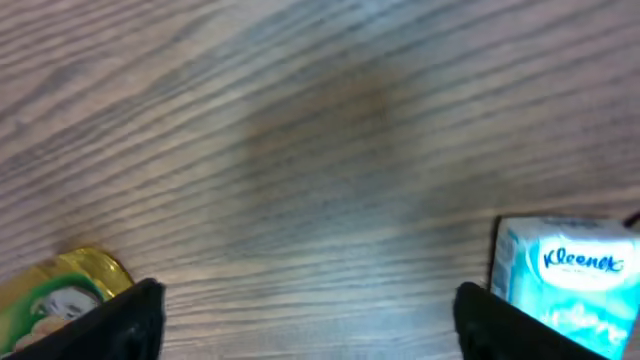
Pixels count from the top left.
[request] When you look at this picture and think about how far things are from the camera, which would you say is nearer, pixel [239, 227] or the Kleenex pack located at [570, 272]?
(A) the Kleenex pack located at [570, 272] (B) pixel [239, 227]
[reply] A
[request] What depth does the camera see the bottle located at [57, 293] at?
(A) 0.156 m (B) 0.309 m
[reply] A
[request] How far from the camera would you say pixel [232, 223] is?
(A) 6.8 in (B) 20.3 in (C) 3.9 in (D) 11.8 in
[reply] A
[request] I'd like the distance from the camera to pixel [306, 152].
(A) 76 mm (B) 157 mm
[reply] B
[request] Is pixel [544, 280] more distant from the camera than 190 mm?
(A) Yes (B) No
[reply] B
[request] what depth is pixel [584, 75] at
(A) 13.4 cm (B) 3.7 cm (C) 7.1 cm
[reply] A
